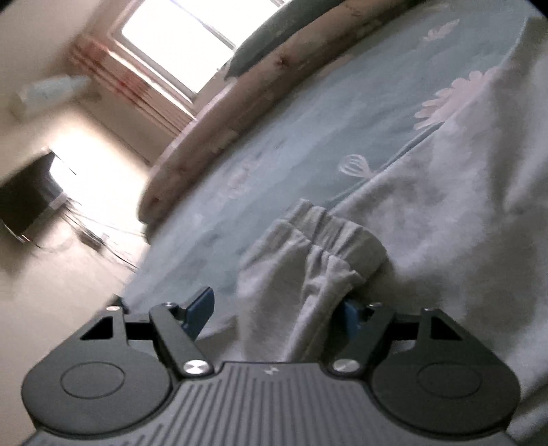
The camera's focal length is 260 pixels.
Seen from the camera, the spot at (407, 33) lies at a depth of 379 mm.
From the spot at (84, 318) to the spot at (302, 258) it is 1509 mm.
Looking through the camera, the spot at (84, 318) is about 1107 mm away.
Comparing the spot at (275, 196) and the spot at (410, 228), the smaller distance from the camera belongs to the spot at (410, 228).
The range from the camera to the spot at (157, 112) is 2168 mm.
The depth of the spot at (302, 258) is 176 mm.
